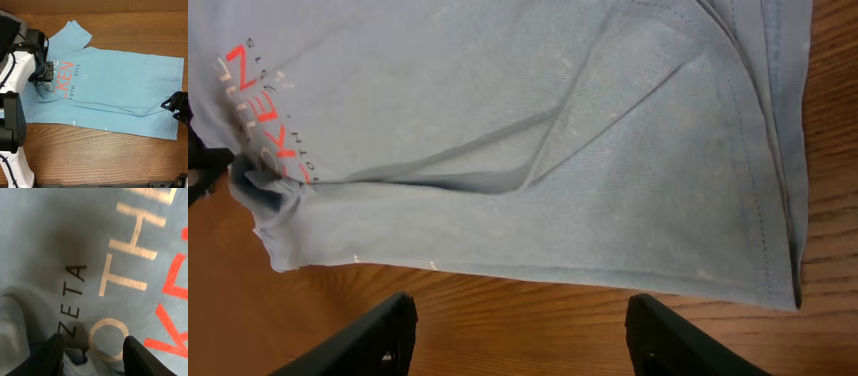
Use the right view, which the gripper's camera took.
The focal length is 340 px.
How far is the hem @ (607, 274) from the end of the gripper fingers? 13.9 cm
